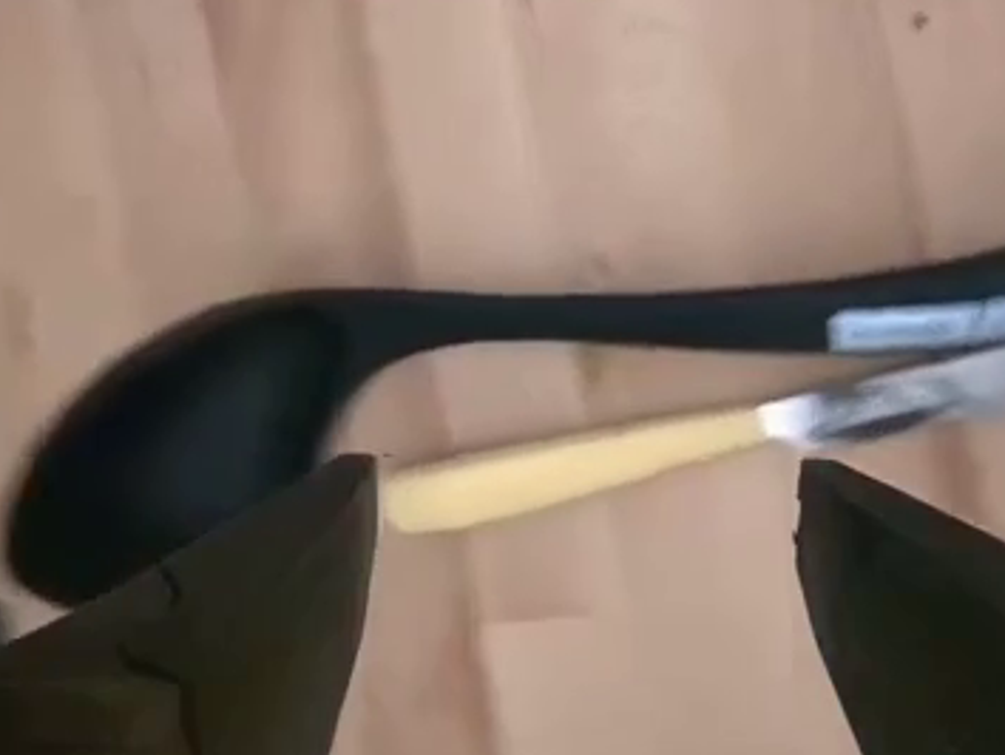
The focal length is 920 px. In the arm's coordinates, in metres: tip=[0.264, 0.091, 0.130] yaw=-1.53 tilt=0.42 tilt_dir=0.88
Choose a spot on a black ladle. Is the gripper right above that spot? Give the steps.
Black ladle: pixel (194, 430)
Where the gripper would land: (721, 370)
Error right in the image: about -0.137 m
Error up in the image: about -0.017 m
Image right, in the arm's axes = (cos(yaw), sin(yaw)) = (cos(-1.53), sin(-1.53)) = (0.041, -0.999)
Image up, in the arm's axes = (-sin(yaw), cos(yaw)) = (0.999, 0.041)
Move = error right * image right + error up * image up = -0.137 * (0.041, -0.999) + (-0.017) * (0.999, 0.041) = (-0.023, 0.136) m
Goal = tip + move = (0.264, 0.091) + (-0.023, 0.136) = (0.241, 0.227) m
Distance to move = sqrt((-0.023)^2 + 0.136^2) = 0.138 m
Lined up (within 0.02 m)? 0.138 >= 0.02, so no
